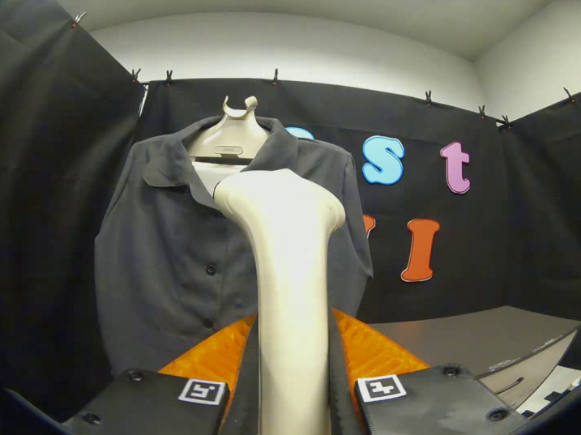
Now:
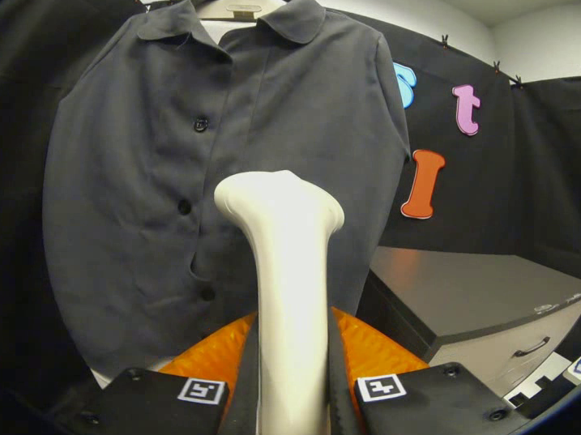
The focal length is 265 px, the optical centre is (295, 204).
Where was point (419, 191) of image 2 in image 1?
[417, 257]
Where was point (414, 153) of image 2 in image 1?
[408, 224]
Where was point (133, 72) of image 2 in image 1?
[149, 217]
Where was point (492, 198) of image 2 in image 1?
[490, 248]
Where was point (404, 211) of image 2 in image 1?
[404, 277]
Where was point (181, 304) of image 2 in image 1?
hidden
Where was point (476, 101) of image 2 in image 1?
[464, 157]
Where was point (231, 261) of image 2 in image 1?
hidden
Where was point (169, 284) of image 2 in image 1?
hidden
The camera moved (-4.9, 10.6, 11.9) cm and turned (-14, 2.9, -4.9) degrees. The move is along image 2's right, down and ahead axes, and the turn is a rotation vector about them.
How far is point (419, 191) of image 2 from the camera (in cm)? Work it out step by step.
In image 1: (417, 257)
Lens distortion: too large to triangulate
Depth by eye: about 108.1 cm
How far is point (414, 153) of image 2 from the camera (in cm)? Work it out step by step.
In image 1: (408, 224)
Lens distortion: too large to triangulate
Depth by eye: about 105.6 cm
